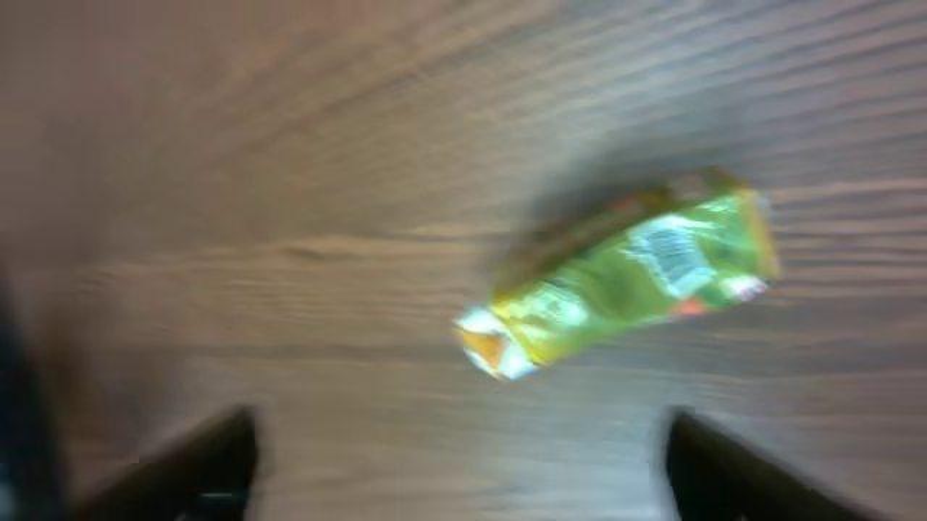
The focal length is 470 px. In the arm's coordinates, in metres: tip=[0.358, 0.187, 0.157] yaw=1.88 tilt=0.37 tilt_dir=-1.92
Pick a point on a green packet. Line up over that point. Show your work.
Green packet: at (668, 258)
Where the gripper would land: (534, 294)
Offset right in the picture ~ 0.049 m
Offset up in the picture ~ 0.019 m
Picture right, in the arm's axes = (cos(yaw), sin(yaw)) = (cos(1.88), sin(1.88)) = (-0.304, 0.953)
Picture up, in the arm's axes = (-sin(yaw), cos(yaw)) = (-0.953, -0.304)
Move = offset right * picture right + offset up * picture up = 0.049 * (-0.304, 0.953) + 0.019 * (-0.953, -0.304) = (-0.033, 0.041) m
Target = tip + move = (0.358, 0.187) + (-0.033, 0.041) = (0.325, 0.228) m
Distance to move = sqrt((-0.033)**2 + 0.041**2) = 0.053 m
Lined up before the move (within 0.02 m)? 0.053 >= 0.02, so no
